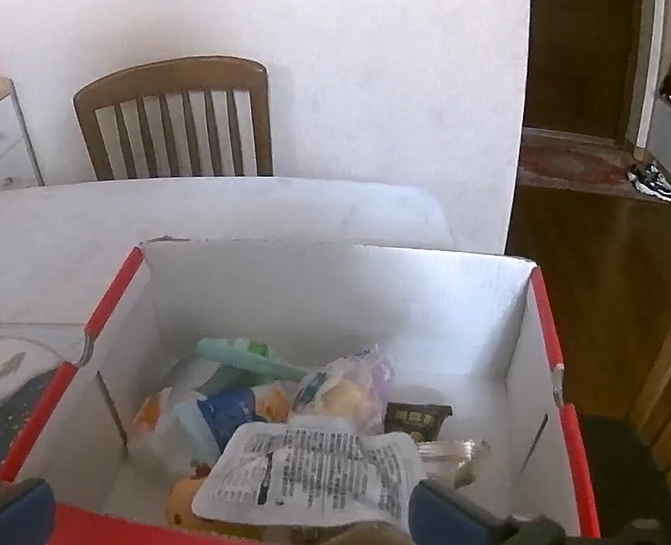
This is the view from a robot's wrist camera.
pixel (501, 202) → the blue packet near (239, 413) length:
121.1 cm
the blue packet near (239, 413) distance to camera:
31.5 cm
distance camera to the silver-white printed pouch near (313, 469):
24.6 cm
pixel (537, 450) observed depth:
29.2 cm
